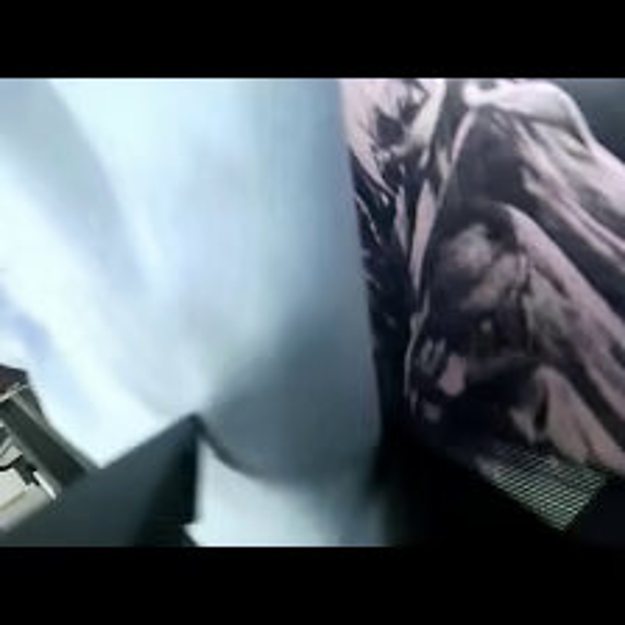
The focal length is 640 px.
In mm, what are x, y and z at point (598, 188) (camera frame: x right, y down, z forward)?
(53, -26, 104)

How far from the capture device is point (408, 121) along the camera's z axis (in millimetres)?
122

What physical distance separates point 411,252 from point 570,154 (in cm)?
3.6

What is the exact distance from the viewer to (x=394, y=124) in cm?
12.5

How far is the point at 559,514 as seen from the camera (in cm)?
13.5

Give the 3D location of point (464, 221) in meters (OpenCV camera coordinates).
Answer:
(0.037, -0.024, 0.123)

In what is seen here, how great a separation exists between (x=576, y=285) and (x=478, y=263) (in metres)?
0.018

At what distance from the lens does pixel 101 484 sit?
0.350 feet

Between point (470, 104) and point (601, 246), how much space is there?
33 mm

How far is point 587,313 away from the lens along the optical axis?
0.115 meters

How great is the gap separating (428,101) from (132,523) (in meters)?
0.092

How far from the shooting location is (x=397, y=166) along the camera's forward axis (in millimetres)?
128

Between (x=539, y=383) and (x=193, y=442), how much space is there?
0.071 m

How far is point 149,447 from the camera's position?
0.419 feet

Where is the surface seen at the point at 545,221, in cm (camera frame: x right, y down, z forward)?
(4.8, -2.2, 11.3)

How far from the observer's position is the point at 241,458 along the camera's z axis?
0.141 metres

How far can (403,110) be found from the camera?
0.401ft

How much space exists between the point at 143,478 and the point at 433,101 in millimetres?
86
